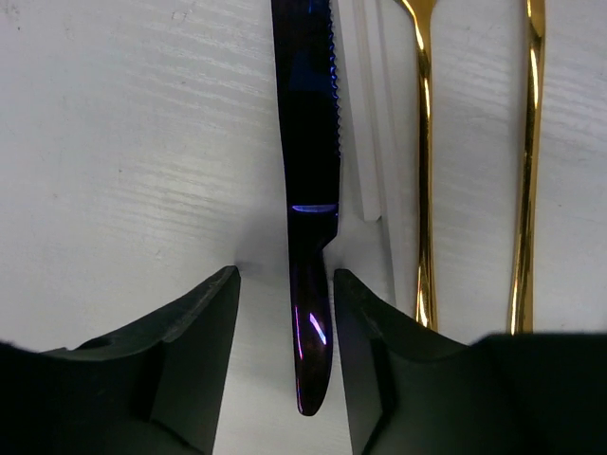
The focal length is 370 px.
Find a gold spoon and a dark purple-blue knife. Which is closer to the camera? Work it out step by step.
Gold spoon: pixel (522, 296), depth ≈ 14.7 cm
Dark purple-blue knife: pixel (306, 87), depth ≈ 11.7 cm
Compare the depths: 11.7 < 14.7
Closer: dark purple-blue knife
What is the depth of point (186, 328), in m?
0.09
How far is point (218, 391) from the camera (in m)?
0.12
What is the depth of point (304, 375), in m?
0.17
